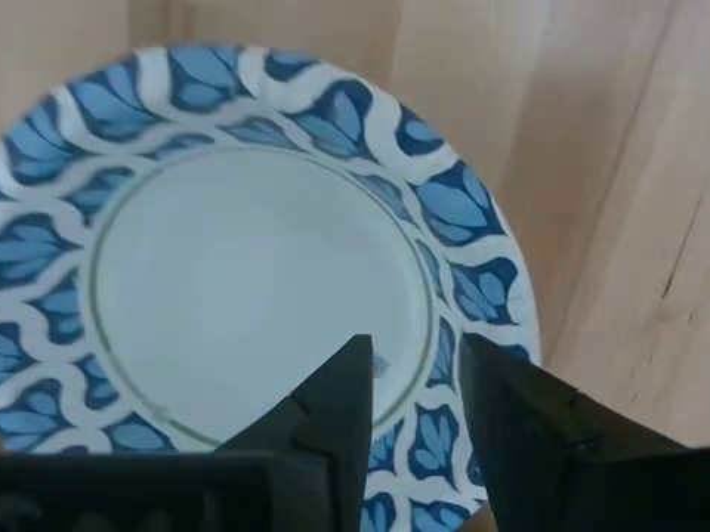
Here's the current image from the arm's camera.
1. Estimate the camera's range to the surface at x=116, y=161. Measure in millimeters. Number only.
151
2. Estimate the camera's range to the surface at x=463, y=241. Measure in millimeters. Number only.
128
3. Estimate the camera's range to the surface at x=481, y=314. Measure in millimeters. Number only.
139
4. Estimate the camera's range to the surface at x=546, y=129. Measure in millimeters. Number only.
153
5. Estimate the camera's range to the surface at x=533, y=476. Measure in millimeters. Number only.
68
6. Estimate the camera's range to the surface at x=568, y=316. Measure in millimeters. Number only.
174
